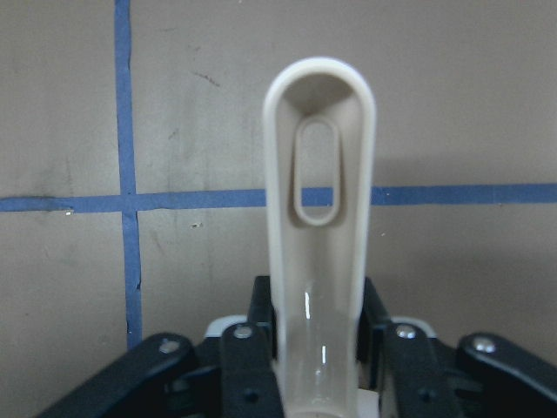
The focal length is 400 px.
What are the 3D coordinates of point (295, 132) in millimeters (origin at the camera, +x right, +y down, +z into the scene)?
(4, -24, 127)

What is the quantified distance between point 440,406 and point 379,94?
0.560 feet

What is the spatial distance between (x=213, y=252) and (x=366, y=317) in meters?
0.124

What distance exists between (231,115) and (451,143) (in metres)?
0.120

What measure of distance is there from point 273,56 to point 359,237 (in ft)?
0.456

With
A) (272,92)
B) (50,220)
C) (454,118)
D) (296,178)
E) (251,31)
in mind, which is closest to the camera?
(272,92)

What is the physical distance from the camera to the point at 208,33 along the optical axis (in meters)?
0.233

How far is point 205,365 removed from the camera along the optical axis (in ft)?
0.341

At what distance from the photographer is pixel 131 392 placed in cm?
8.5

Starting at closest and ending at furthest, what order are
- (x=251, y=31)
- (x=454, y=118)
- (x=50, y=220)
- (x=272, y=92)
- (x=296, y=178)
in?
(x=272, y=92) < (x=296, y=178) < (x=454, y=118) < (x=251, y=31) < (x=50, y=220)

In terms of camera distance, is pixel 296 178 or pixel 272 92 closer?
pixel 272 92

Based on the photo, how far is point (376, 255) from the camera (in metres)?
0.213

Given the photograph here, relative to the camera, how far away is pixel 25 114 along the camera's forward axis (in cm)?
25.5

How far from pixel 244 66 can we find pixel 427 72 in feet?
0.326

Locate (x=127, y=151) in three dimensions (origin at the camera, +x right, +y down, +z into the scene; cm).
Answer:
(-9.3, -3.4, 24.1)

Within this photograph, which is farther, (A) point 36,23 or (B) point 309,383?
(A) point 36,23

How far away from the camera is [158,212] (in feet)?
0.776

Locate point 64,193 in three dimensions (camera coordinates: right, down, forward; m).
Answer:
(-0.134, -0.009, 0.248)

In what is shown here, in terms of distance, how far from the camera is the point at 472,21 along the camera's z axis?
0.680ft

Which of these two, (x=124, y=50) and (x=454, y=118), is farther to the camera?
(x=124, y=50)

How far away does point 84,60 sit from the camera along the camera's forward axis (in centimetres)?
24.7

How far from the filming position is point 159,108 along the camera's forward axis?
9.35 inches

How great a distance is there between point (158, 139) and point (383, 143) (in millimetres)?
129
